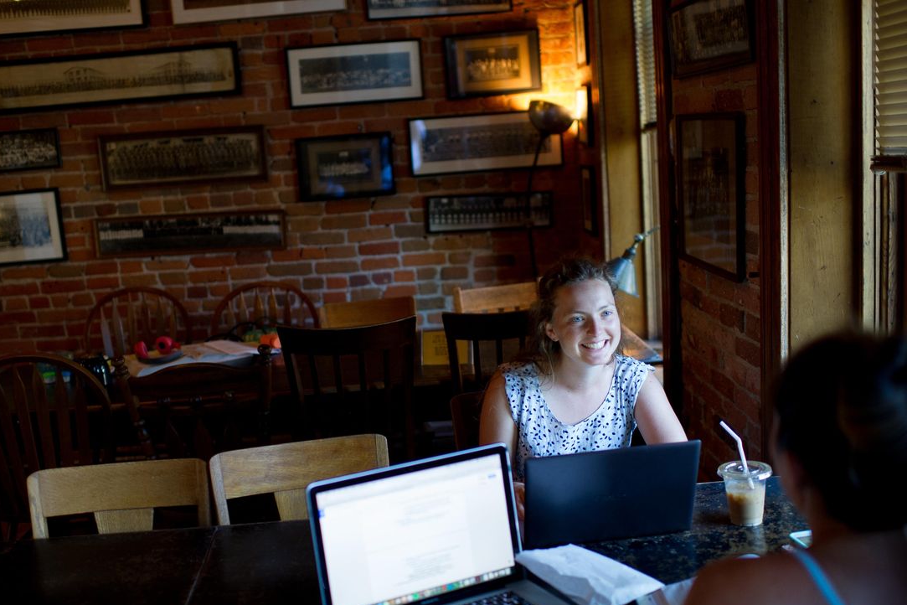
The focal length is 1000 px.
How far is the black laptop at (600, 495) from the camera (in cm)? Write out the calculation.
Opposite edges: (525, 505), (696, 485)
Physical size ~ 30.9 cm
Size in pixels = sqrt((696 - 525)**2 + (505 - 485)**2) = 172 px
Depth = focal length * physical size / size in pixels = 1000 * 30.9 / 172 = 179.7 cm
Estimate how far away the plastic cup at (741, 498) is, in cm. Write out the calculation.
Opposite edges: (748, 460), (748, 527)
Physical size ~ 12.4 cm
Size in pixels = 527 - 460 = 67 px
Depth = focal length * physical size / size in pixels = 1000 * 12.4 / 67 = 185.1 cm
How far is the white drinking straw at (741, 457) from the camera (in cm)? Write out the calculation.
Opposite edges: (721, 419), (753, 488)
Physical size ~ 14.1 cm
Size in pixels = sqrt((753 - 721)**2 + (488 - 419)**2) = 76 px
Depth = focal length * physical size / size in pixels = 1000 * 14.1 / 76 = 185.5 cm
